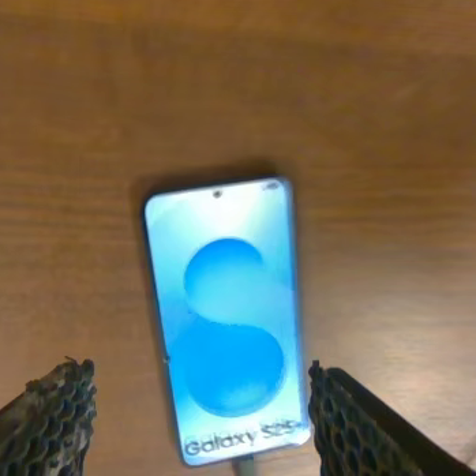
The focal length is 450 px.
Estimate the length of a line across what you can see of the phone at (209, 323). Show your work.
True span ≈ 7.1 cm
Opposite edges: (161, 331), (297, 311)
Span in pixels = sqrt((297 - 161)^2 + (331 - 311)^2) = 137 px
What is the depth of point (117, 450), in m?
0.241
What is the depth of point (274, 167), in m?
0.219
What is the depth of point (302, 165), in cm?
22.2
